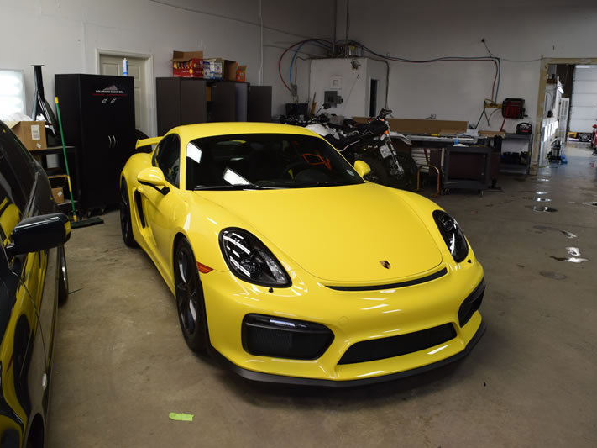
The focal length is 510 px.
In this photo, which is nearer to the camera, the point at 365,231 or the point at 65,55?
the point at 365,231

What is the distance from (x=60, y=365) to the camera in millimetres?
2495

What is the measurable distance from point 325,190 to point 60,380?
64.6 inches

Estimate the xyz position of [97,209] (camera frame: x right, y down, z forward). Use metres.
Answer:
(-2.28, -0.16, 5.81)

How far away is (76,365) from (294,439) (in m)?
1.20

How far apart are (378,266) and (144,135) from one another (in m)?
5.22

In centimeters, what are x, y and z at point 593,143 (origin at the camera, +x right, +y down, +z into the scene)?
(965, -264, 1657)

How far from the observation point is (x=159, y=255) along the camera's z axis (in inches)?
124

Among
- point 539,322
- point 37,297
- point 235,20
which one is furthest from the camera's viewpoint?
point 235,20

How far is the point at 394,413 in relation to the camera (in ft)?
7.00

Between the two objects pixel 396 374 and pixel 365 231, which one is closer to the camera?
pixel 396 374

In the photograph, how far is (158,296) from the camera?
3.38 meters

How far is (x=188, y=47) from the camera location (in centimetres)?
792

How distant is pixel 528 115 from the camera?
10364mm

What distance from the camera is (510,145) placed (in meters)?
10.9

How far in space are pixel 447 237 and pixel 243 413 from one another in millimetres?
1289

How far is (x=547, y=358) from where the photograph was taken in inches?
104

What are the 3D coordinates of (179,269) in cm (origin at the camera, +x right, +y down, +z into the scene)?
(-63, 24, 268)

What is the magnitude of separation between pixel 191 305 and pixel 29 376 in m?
1.23

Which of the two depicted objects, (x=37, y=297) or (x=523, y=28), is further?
(x=523, y=28)

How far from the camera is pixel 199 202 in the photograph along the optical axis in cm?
258

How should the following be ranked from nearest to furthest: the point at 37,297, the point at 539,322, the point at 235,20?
the point at 37,297
the point at 539,322
the point at 235,20

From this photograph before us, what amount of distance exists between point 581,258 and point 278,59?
7412mm
